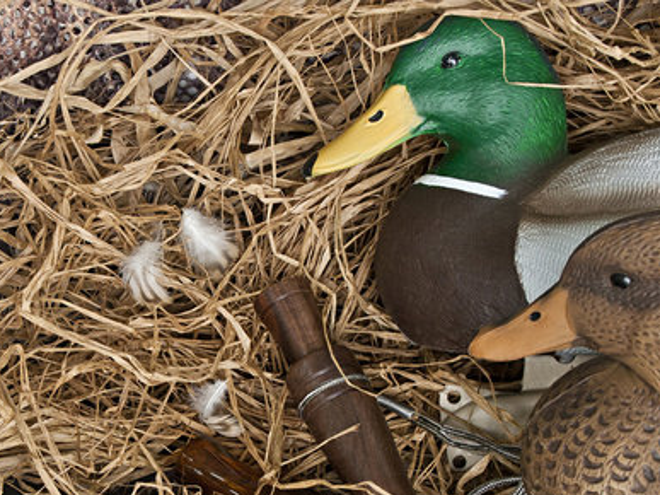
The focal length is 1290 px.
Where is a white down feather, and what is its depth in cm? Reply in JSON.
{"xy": [145, 273], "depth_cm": 64.4}
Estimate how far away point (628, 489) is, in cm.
51.8
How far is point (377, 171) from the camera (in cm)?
66.1
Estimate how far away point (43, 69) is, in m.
0.644
